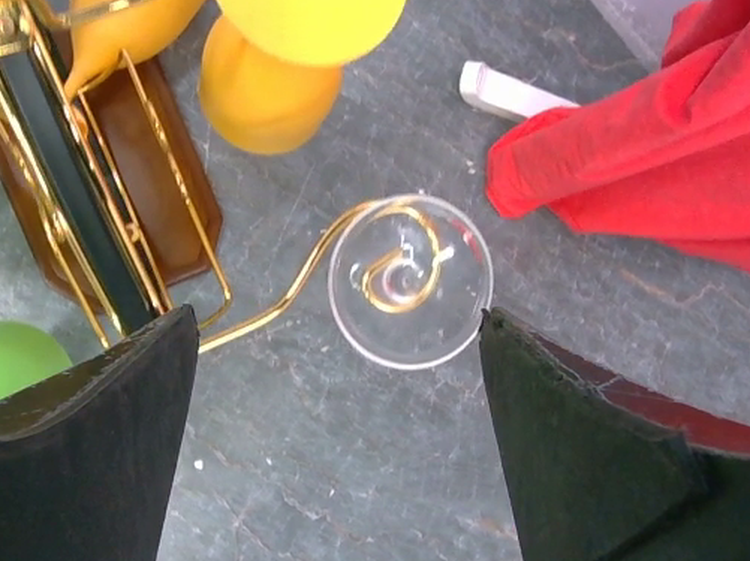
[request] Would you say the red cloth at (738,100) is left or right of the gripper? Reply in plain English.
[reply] From what I can see, right.
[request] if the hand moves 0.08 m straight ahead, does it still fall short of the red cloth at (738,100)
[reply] yep
